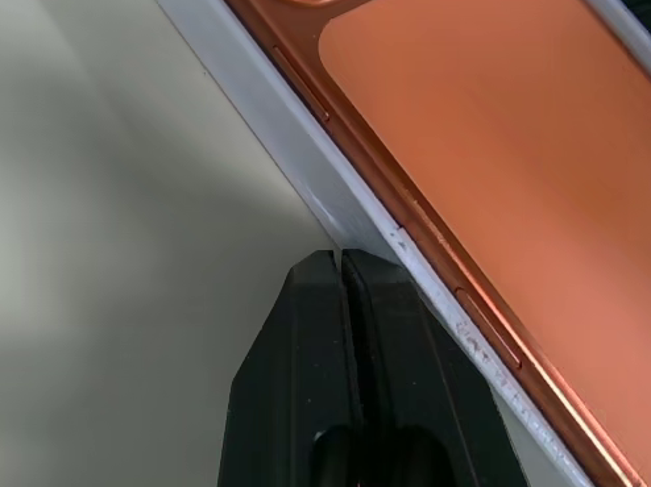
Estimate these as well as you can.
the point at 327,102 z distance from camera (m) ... 0.090
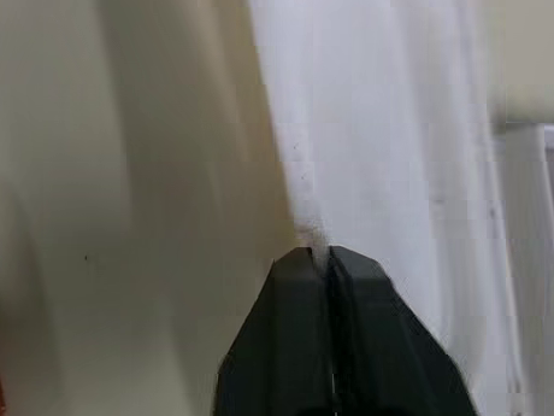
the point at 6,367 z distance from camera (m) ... 0.094
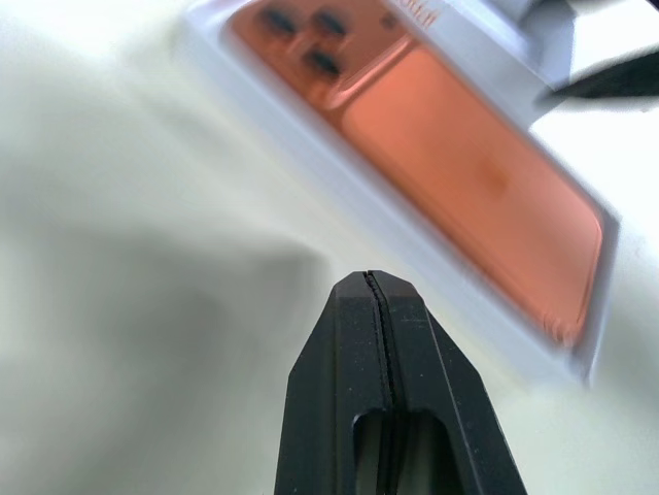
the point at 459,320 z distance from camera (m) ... 0.145
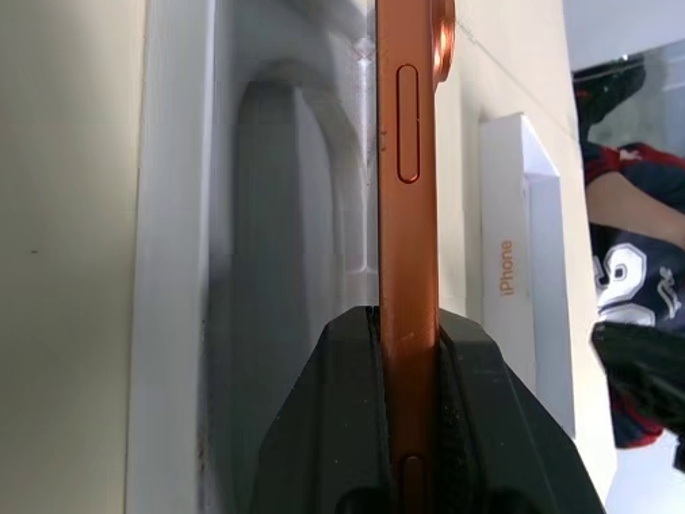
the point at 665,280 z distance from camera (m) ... 0.975
